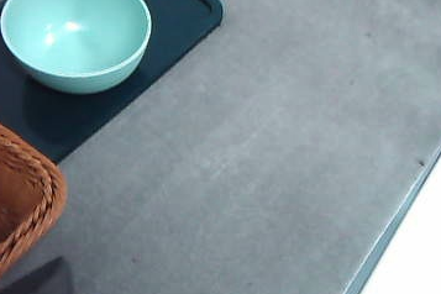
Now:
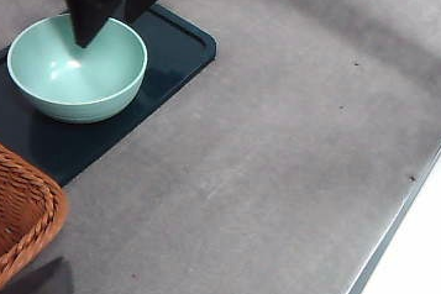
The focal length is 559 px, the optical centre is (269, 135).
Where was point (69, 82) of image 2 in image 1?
[67, 48]
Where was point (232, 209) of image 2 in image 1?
[236, 191]
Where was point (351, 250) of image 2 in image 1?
[356, 238]
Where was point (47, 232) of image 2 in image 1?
[46, 219]
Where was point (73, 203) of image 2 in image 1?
[71, 182]
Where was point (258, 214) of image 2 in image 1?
[263, 197]
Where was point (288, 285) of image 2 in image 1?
[291, 274]
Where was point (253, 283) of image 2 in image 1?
[256, 271]
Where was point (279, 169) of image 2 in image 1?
[286, 149]
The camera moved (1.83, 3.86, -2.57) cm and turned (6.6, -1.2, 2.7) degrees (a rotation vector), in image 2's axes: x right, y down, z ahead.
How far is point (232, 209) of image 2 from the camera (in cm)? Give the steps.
Same point in image 1: (236, 191)
Lens distortion: small
Corrected for the turn = (236, 191) rotated by (-6.6, 1.2, -2.7) degrees = (251, 258)
Shift in y = 258 − 209 = 49 px
Pixels from centre = 258 − 135 = 123 px
Depth = (focal length × move down − pixels from centre × move ahead) / shift = (559 × 3.86 − 123 × (-2.57)) / 49 = (2157.74 − (-316.11)) / 49 = 2473.85 / 49 = 50.5 cm
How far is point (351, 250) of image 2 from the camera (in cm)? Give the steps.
Same point in image 1: (356, 238)
Lens distortion: small
Corrected for the turn = (356, 238) rotated by (-6.6, 1.2, -2.7) degrees = (377, 302)
Shift in y = 302 − 250 = 52 px
Pixels from centre = 302 − 135 = 167 px
Depth = (focal length × move down − pixels from centre × move ahead) / shift = (559 × 3.86 − 167 × (-2.57)) / 52 = (2157.74 − (-429.19)) / 52 = 2586.93 / 52 = 49.7 cm
